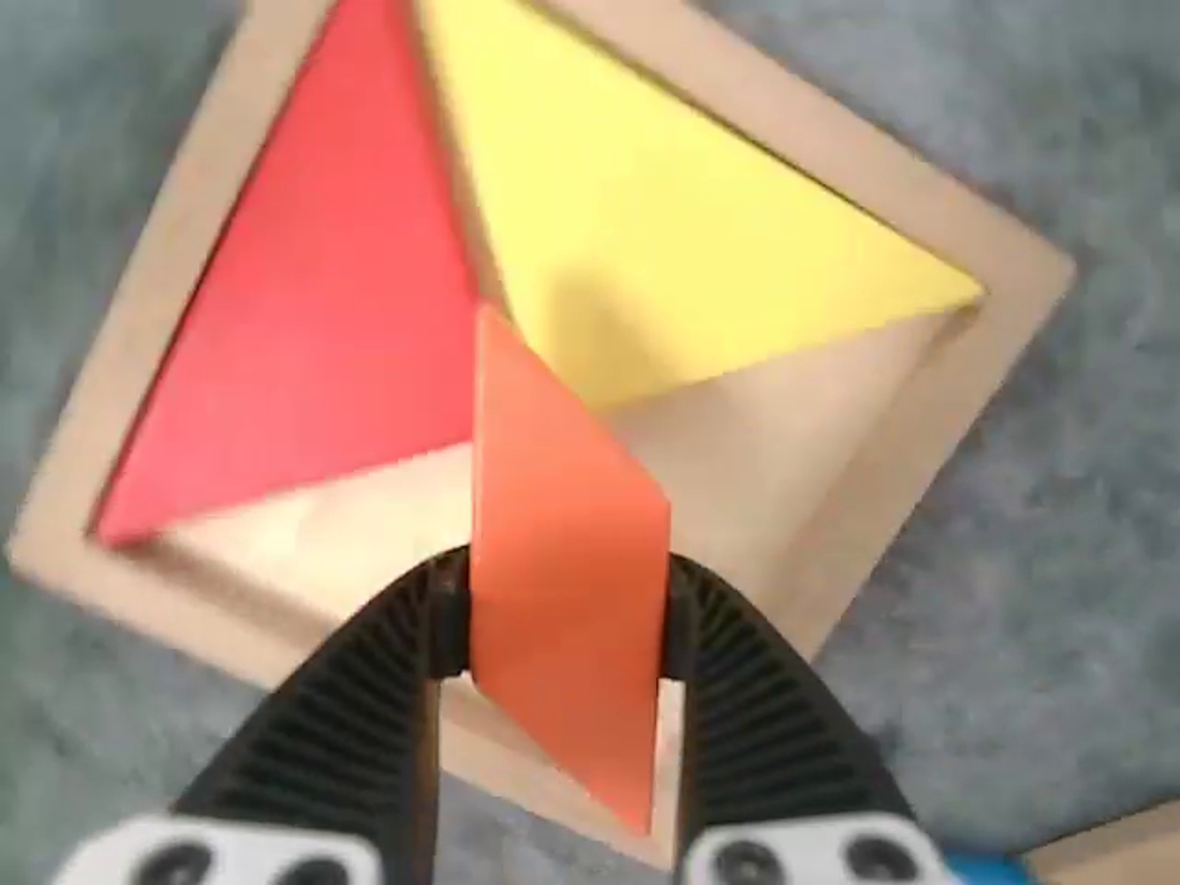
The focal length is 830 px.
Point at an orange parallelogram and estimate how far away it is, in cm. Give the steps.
Position in the image: (563, 552)
Endpoints: (470, 565), (667, 569)
Span in pixels = sqrt((667 - 470)^2 + (569 - 565)^2) = 197 px
Real span ≈ 2.6 cm
Depth = focal length * real span / span in pixels = 830 * 2.6 / 197 = 11.0 cm
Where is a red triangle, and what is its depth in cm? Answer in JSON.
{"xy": [314, 351], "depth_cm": 12.1}
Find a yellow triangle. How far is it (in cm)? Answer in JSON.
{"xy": [646, 240], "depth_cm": 12.0}
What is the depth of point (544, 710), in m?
0.110
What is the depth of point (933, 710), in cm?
15.0
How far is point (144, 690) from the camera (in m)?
0.145
